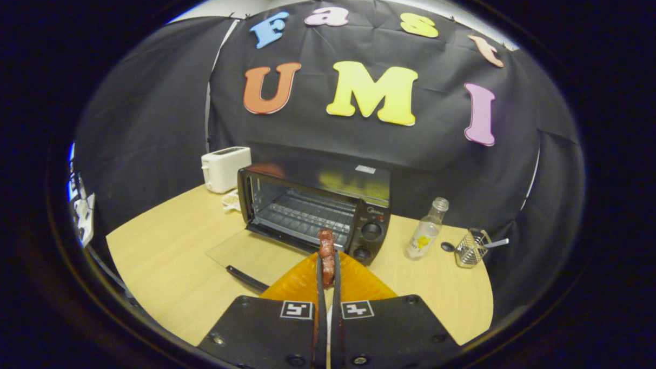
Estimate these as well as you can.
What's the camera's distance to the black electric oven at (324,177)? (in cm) About 38.6 cm.
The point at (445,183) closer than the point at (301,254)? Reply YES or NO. NO.
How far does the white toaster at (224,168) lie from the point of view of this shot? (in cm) About 56.9 cm.
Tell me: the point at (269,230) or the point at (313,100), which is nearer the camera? The point at (269,230).
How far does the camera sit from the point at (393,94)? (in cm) About 56.7 cm.
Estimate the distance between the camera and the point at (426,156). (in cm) About 60.0 cm.
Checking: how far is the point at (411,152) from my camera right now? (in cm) About 61.8 cm.
